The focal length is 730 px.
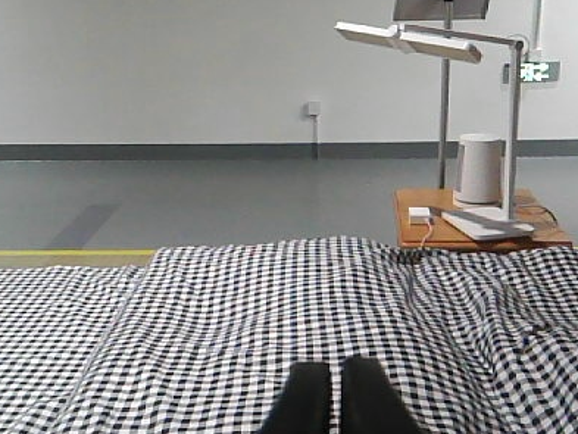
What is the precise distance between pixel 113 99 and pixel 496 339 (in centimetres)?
388.4

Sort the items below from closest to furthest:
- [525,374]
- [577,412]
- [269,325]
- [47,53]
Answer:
1. [577,412]
2. [525,374]
3. [269,325]
4. [47,53]

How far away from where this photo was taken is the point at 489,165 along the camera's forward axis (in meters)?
1.949

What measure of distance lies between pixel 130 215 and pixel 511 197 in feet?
7.216

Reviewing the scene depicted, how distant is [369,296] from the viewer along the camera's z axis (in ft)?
3.631

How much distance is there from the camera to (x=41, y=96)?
4.555m

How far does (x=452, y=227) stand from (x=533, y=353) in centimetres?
87.6

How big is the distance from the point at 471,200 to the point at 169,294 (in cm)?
103.0

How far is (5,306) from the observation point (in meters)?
1.380

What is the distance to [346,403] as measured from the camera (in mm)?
112

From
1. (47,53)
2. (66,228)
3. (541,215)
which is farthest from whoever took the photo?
(47,53)

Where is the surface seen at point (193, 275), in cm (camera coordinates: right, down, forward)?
(-16.8, 10.5, 131.0)

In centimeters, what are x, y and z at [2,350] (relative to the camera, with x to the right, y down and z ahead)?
(-45.7, 21.5, 120.6)

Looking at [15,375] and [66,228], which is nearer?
[15,375]

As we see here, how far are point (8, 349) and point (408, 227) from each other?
0.945 meters

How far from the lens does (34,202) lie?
12.508 ft

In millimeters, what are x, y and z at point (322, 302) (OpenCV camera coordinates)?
(52, 130, 1100)

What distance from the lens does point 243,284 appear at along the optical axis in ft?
4.069

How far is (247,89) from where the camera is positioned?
4.478 m

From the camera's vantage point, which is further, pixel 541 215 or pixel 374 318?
pixel 541 215

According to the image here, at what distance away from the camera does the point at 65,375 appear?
3.656ft

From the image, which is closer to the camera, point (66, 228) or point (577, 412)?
point (577, 412)

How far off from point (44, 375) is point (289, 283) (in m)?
0.396
